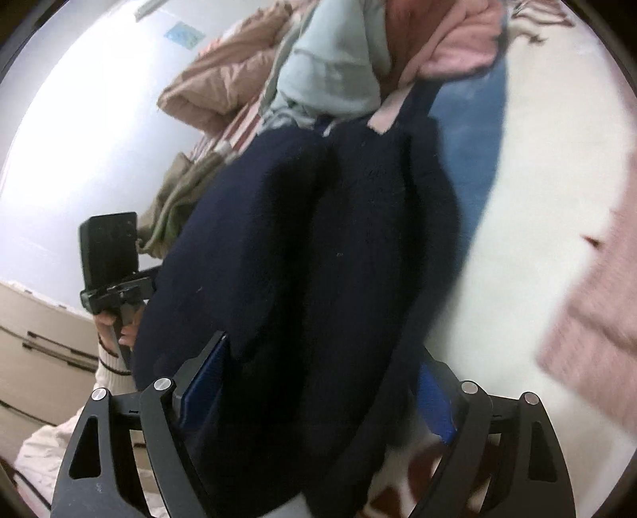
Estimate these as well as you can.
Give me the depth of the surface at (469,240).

About 10.5 cm.

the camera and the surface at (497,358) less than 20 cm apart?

Yes.

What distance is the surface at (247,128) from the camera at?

About 48.0 cm.

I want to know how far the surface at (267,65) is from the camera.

About 59.1 cm.

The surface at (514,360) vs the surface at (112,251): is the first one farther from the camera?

No.

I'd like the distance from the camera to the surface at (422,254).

About 11.3 cm.

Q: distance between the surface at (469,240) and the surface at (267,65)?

About 85.4 cm.

